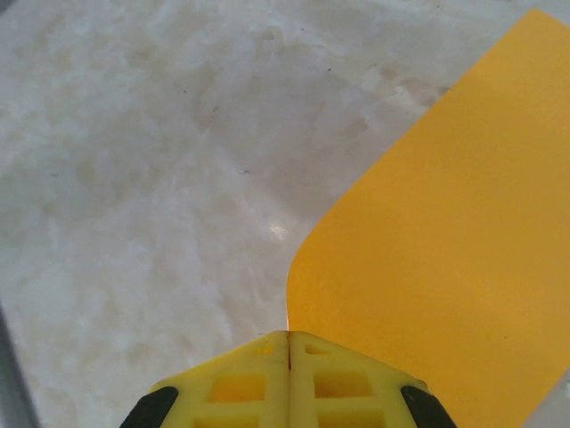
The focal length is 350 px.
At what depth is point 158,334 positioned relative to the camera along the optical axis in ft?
0.612

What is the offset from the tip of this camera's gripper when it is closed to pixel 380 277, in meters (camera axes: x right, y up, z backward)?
(0.041, 0.009, -0.059)

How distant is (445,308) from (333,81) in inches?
5.71

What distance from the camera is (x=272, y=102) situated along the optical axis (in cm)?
22.3

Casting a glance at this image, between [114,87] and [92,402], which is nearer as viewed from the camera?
[92,402]

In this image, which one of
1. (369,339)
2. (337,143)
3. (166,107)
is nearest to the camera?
(369,339)

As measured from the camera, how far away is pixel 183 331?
18.3cm

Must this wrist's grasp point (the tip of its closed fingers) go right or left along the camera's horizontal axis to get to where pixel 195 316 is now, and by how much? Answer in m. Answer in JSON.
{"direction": "left", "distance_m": 0.048}

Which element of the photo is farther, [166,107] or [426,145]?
[166,107]

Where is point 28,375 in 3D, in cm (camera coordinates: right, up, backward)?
(-15.2, -9.3, -20.4)

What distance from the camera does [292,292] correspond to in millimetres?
168

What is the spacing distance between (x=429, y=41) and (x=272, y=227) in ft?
0.463

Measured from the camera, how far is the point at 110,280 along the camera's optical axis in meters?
0.211

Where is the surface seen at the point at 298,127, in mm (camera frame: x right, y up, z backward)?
(8, 54, -209)

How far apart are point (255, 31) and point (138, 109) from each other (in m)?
0.105

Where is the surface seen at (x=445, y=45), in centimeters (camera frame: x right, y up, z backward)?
(9.1, 9.8, -19.7)

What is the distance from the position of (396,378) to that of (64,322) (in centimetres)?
21.5

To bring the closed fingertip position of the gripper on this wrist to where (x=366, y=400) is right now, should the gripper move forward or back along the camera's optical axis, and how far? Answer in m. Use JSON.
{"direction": "back", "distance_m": 0.034}

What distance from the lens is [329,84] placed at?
0.213 m

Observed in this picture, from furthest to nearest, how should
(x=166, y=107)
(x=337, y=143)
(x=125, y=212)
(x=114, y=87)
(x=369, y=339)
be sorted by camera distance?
(x=114, y=87)
(x=166, y=107)
(x=125, y=212)
(x=337, y=143)
(x=369, y=339)

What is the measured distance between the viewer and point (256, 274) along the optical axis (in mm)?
182

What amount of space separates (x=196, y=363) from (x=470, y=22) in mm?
238

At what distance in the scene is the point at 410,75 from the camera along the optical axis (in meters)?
0.197

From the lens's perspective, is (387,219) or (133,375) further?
(133,375)

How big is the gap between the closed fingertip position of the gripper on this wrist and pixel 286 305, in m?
0.077

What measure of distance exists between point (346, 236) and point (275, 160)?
0.067 metres
